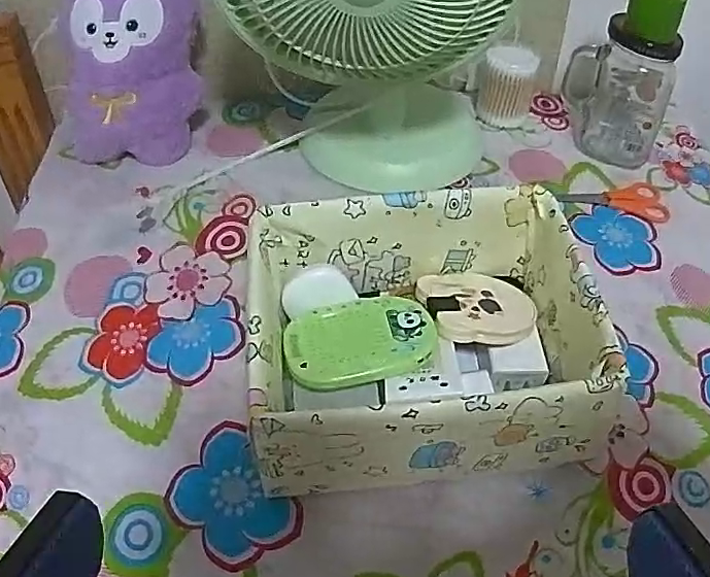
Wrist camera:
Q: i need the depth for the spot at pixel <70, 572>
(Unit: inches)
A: That's 3.6 in.
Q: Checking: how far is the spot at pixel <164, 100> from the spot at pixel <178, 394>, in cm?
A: roughly 27.6 cm
